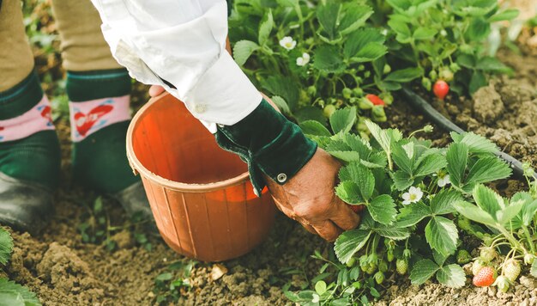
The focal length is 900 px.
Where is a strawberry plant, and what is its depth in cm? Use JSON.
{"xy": [403, 200], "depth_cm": 133.8}
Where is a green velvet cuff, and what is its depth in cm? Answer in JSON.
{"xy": [267, 145], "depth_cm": 122.2}
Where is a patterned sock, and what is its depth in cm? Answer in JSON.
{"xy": [100, 128], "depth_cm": 160.3}
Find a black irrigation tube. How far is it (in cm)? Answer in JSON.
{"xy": [455, 127], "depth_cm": 149.9}
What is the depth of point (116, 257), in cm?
155.6
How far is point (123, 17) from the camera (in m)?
1.16
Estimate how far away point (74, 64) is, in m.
1.58
